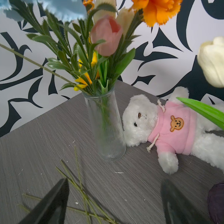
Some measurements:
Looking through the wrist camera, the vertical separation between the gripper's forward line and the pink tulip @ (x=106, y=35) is 0.097m up.
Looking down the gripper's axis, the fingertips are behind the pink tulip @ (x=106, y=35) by 0.097m.
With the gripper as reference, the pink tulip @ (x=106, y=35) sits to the left.
